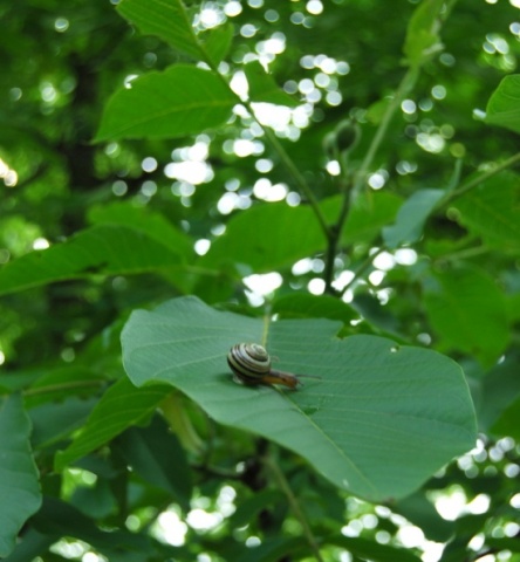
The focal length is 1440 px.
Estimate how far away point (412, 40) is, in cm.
80.6
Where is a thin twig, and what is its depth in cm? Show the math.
Location: (383, 128)
Edge pixels: (351, 198), (414, 67)
Size in pixels = sqrt((414 - 351)^2 + (198 - 67)^2) = 145 px
Real size: about 8.2 cm
Depth = focal length * real size / size in pixels = 1440 * 8.2 / 145 = 81.4 cm
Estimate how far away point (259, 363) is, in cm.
57.6
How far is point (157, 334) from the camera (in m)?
0.60
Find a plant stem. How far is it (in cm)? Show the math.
Location: (279, 150)
Edge pixels: (202, 47), (330, 234)
Size in pixels = sqrt((330 - 202)^2 + (234 - 47)^2) = 227 px
Real size: about 12.0 cm
Depth = focal length * real size / size in pixels = 1440 * 12.0 / 227 = 76.1 cm
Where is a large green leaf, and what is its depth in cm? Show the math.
Location: (329, 413)
Edge pixels: (125, 333), (473, 441)
Size in pixels = sqrt((473 - 125)^2 + (441 - 333)^2) = 364 px
Real size: about 14.1 cm
Depth = focal length * real size / size in pixels = 1440 * 14.1 / 364 = 55.8 cm
